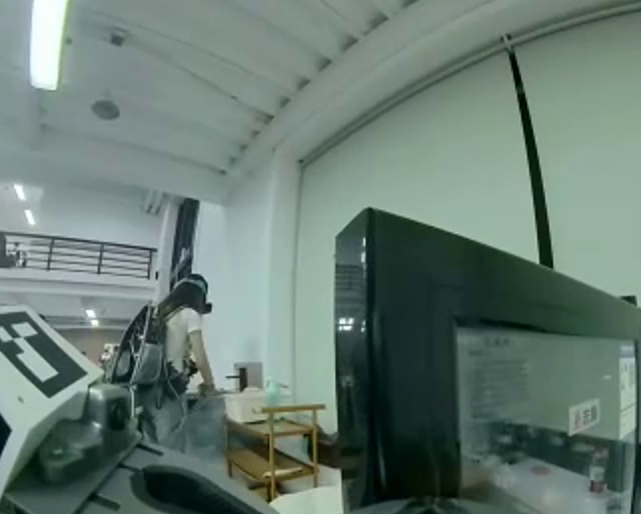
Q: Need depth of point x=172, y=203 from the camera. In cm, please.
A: About 646.6 cm.
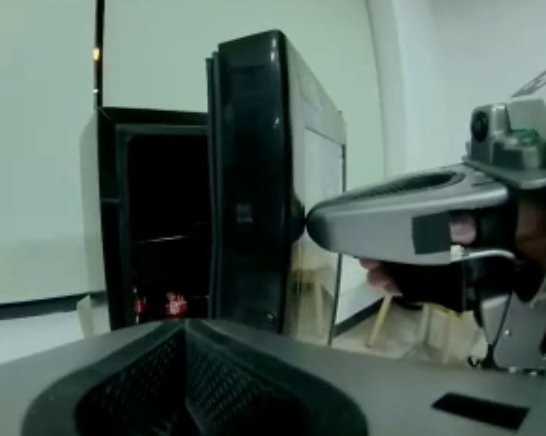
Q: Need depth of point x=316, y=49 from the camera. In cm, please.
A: About 142.2 cm.
